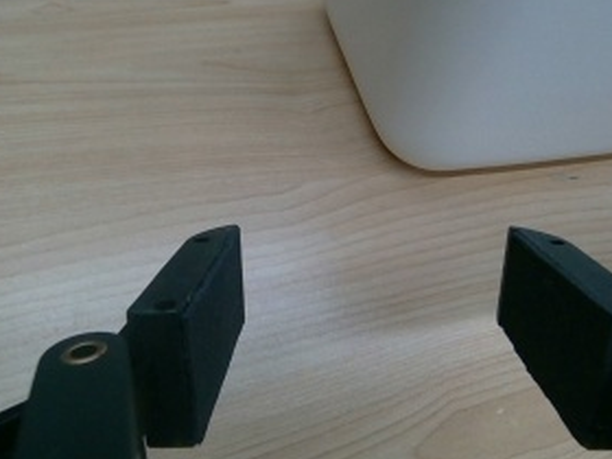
Measured in 3D, the distance from the spot at pixel (589, 422) to the spot at pixel (368, 77) is 7.8 inches.
Comparing the spot at pixel (3, 110) with the spot at pixel (438, 331), the nearer to the camera is the spot at pixel (438, 331).
Out of the spot at pixel (582, 204) and the spot at pixel (589, 422), the one further from the camera is the spot at pixel (582, 204).
Along the camera's viewing axis, the spot at pixel (368, 77) is 9.4 inches out.
The z-distance from the camera to the spot at pixel (132, 160) is 9.1 inches.
Along the camera's viewing axis, the spot at pixel (589, 112) is 8.6 inches out.
